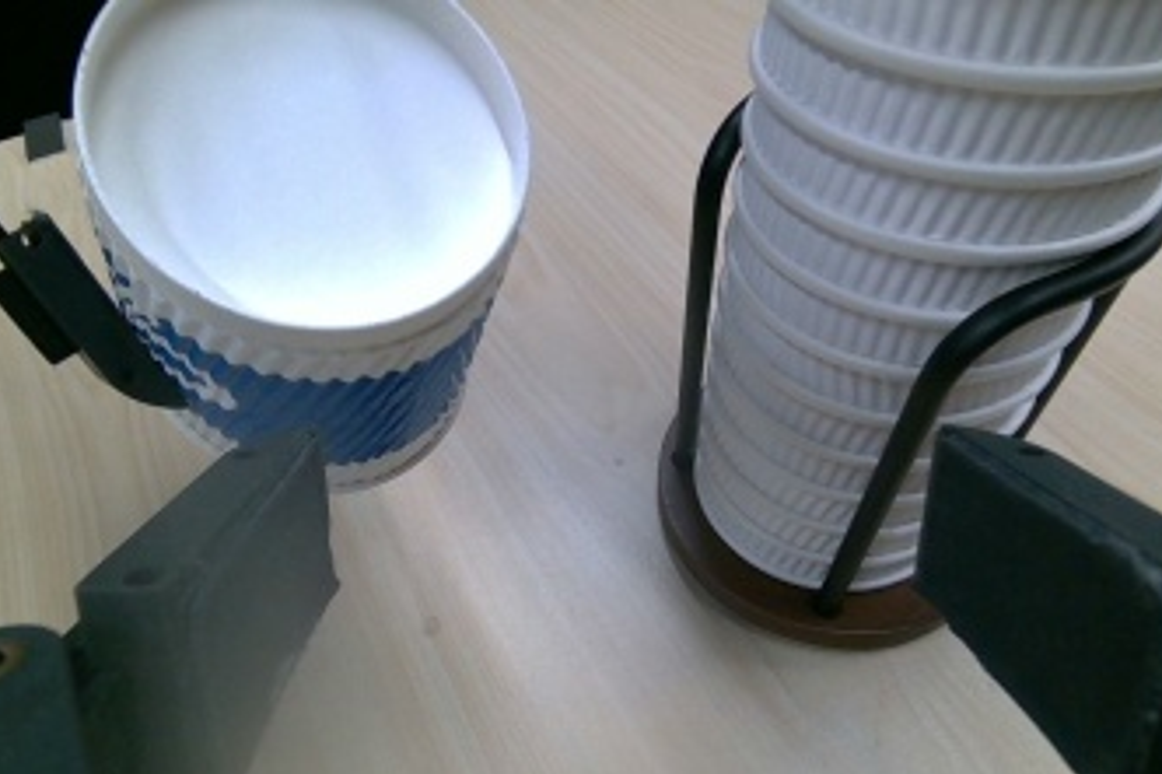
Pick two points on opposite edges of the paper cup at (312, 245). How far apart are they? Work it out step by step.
Real size ≈ 5.5 cm
Opposite edges: (103, 245), (512, 245)
Size in the image = 512 − 103 = 409 px
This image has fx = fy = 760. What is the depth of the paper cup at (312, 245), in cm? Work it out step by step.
Depth = focal length × real size ÷ size in the image = 760 × 5.5 ÷ 409 = 10.2 cm
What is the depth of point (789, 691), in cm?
21.6
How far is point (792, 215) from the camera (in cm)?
14.6
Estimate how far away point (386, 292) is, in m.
0.105
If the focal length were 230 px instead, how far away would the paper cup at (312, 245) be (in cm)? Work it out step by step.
Depth = focal length × real size ÷ size in the image = 230 × 5.5 ÷ 409 = 3.1 cm
